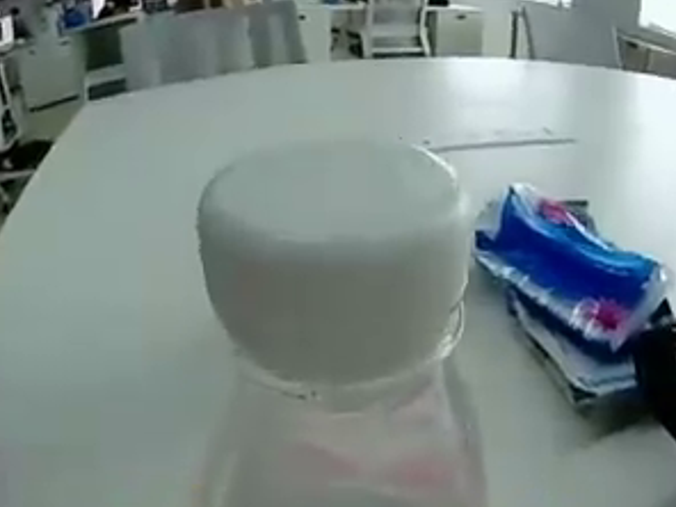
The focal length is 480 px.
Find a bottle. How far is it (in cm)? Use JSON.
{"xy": [341, 480], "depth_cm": 6.5}
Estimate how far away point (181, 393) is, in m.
0.26
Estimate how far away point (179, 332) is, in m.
0.29
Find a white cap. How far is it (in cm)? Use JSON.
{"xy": [336, 240], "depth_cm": 4.7}
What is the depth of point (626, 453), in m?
0.21
